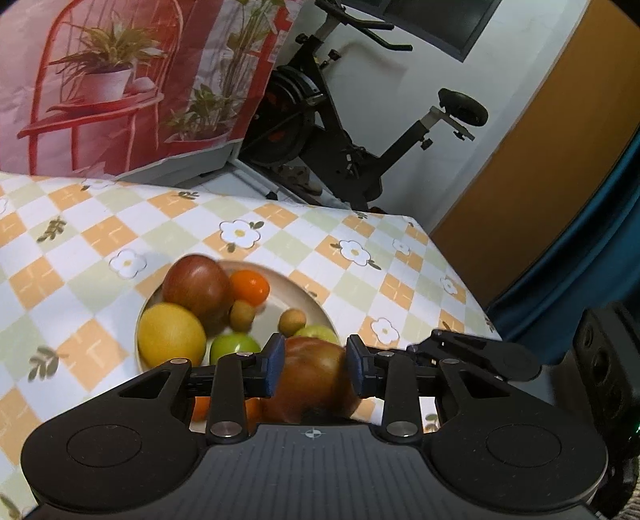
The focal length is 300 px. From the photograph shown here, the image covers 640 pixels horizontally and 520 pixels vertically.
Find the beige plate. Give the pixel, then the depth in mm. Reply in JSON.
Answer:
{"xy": [275, 308], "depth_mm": 320}

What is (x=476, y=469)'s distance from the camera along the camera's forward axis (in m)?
0.044

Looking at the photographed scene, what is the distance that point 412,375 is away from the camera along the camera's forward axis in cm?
8.5

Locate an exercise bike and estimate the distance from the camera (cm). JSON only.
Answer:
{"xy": [321, 131], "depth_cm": 118.3}

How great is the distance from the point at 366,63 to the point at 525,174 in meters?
0.942

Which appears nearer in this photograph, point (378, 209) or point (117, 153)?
point (117, 153)

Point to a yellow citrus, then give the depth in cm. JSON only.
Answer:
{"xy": [171, 333], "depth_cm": 20.1}

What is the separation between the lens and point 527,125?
58.7 cm

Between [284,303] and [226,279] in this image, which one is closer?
[226,279]

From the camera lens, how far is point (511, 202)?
2.337 ft

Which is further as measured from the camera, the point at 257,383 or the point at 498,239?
the point at 498,239

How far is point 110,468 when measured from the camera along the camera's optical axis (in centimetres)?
4.1

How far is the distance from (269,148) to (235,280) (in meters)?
1.166

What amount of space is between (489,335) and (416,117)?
1112 mm

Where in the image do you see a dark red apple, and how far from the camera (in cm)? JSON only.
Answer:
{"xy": [311, 375], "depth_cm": 14.2}

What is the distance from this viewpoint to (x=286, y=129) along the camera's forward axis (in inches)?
47.77

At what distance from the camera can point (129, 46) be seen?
465 millimetres

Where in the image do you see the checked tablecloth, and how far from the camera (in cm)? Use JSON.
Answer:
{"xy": [101, 241], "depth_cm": 28.1}

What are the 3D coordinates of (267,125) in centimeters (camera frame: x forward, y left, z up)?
(123.0, 20.8, 65.3)

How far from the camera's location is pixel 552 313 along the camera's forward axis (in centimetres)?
60.7

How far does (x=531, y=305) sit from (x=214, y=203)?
3.037 feet

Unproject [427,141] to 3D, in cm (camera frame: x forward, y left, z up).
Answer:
(101.1, -43.3, 49.2)
